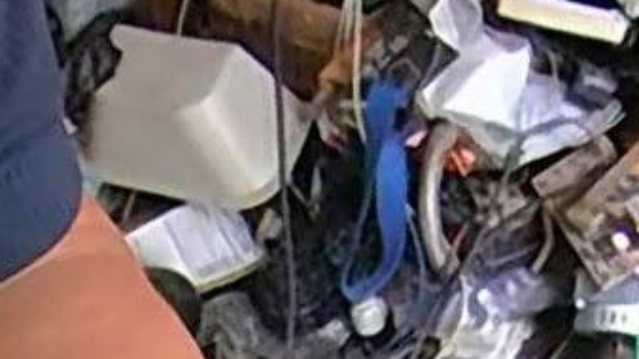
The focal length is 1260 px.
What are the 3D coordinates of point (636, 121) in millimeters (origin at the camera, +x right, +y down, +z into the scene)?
(291, -53, 1148)

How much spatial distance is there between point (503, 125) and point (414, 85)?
112 mm

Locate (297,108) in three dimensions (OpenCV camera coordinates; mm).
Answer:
(-19, -62, 1103)

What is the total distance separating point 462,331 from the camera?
1.105 meters

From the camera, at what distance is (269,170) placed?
3.510ft

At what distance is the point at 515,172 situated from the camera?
1137 mm

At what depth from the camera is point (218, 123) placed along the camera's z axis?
109.5 cm

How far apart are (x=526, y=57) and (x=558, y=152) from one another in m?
0.104

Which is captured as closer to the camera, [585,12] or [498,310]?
[585,12]

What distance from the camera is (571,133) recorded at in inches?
43.73

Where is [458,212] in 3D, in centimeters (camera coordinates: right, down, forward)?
(12.1, 2.9, 109.3)

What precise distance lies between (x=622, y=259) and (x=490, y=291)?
0.139 metres

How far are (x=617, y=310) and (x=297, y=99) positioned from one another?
1.067 ft

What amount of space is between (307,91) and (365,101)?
3.80 inches

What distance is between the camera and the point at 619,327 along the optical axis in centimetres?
102.6

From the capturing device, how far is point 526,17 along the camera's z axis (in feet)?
3.324

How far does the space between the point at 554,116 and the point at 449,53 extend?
14.3 cm

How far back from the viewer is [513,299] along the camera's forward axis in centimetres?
111.0

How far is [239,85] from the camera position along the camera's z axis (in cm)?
107.5
